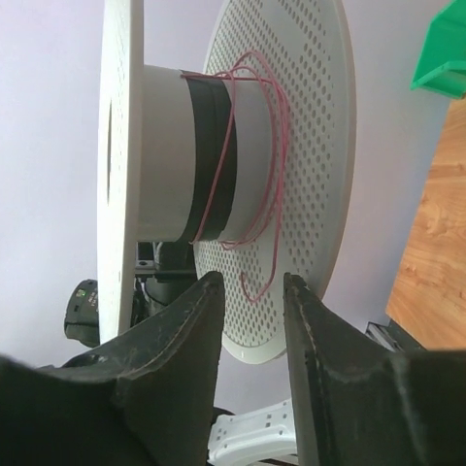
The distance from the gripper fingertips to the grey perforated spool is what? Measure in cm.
9.4 cm
